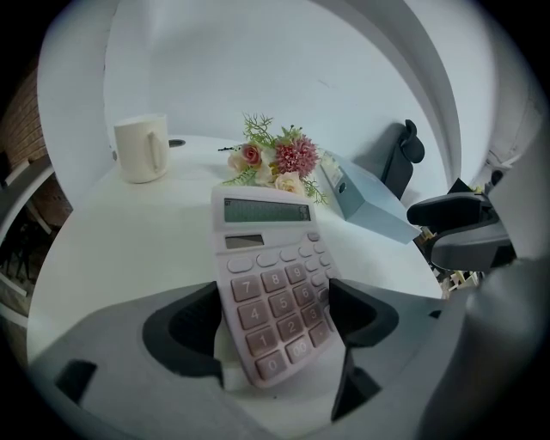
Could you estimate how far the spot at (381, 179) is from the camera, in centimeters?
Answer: 49.1 cm
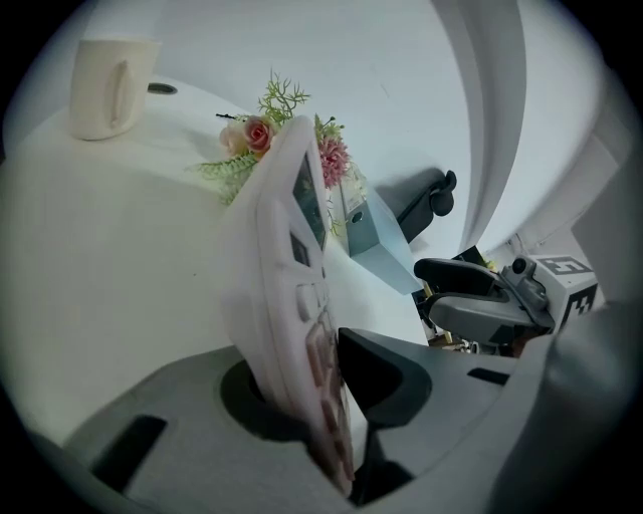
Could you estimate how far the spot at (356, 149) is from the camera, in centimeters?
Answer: 46.1 cm
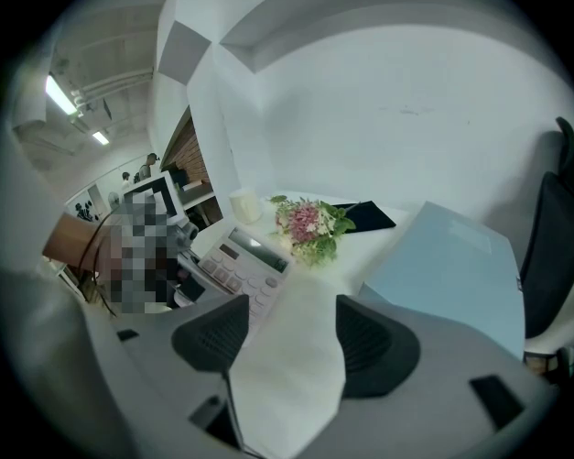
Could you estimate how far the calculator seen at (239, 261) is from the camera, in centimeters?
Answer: 16.9 cm
